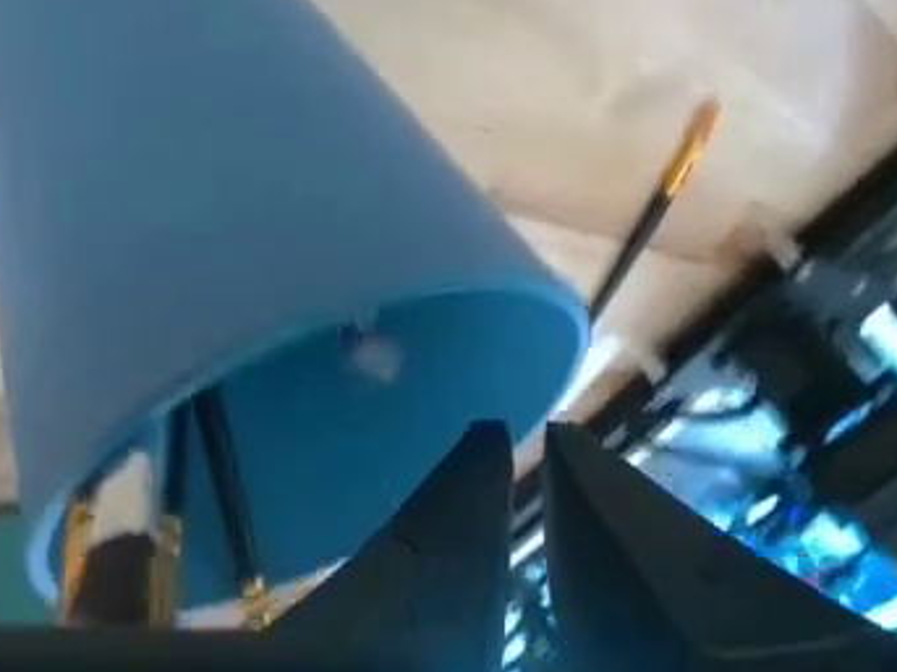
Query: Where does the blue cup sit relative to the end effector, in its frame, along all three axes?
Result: left 3.7cm, up 3.0cm, back 0.2cm
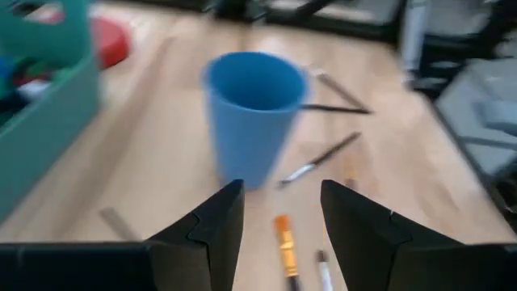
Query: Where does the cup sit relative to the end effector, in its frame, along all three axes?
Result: left 1.5cm, up 1.5cm, forward 8.4cm
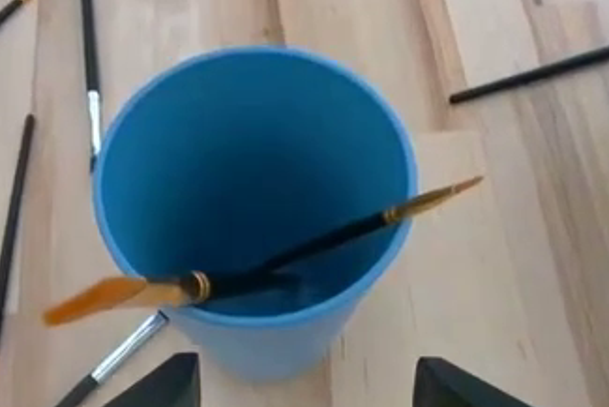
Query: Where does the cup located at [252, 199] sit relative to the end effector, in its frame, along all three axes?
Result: left 1.3cm, up 0.9cm, forward 13.1cm
